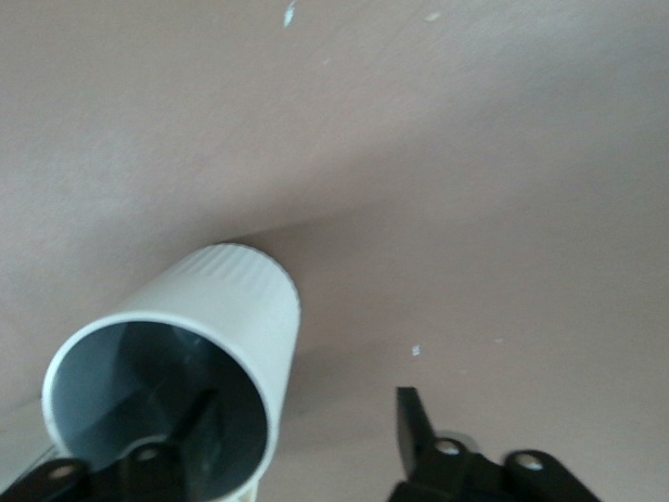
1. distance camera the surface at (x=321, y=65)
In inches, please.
7.8
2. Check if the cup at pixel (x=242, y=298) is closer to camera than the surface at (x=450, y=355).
Yes
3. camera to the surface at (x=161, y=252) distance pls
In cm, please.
22.7
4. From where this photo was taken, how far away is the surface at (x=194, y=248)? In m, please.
0.225
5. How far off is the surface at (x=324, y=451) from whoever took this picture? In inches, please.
10.2
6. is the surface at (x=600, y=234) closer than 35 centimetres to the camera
Yes
